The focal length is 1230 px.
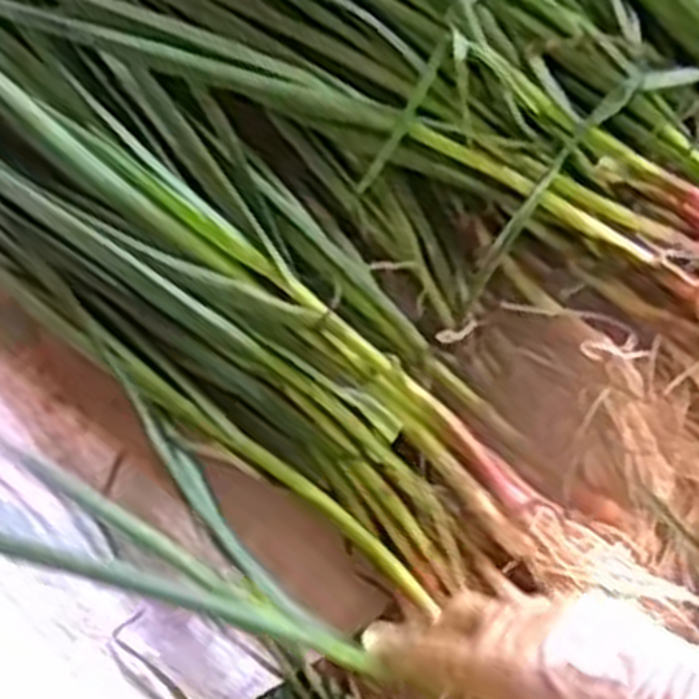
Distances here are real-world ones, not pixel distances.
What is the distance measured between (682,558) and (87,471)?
0.286 metres

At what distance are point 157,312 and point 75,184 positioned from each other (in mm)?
77

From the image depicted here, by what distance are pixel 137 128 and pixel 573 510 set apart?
0.915 feet

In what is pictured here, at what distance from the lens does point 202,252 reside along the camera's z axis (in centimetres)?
58.8

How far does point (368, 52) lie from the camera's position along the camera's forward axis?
1.993 ft

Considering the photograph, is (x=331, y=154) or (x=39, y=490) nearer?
(x=39, y=490)

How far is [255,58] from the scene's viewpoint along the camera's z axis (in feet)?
2.038

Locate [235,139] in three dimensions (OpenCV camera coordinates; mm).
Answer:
(-56, -101, 616)

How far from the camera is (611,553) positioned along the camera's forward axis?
1.804 ft

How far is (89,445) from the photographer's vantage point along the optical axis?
0.599 meters

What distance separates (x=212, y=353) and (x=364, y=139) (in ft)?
0.414

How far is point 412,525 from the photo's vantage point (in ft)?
1.855

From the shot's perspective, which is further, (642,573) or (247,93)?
(247,93)

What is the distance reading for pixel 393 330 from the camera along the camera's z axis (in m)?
0.585

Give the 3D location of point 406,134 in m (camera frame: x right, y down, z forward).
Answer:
(0.026, -0.099, 0.595)

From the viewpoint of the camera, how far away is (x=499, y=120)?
585 mm

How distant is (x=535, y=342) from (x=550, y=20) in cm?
14.8

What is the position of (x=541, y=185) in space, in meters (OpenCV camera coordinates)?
(0.088, -0.074, 0.581)

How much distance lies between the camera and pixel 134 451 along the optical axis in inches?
23.53

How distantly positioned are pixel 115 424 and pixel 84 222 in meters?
0.097
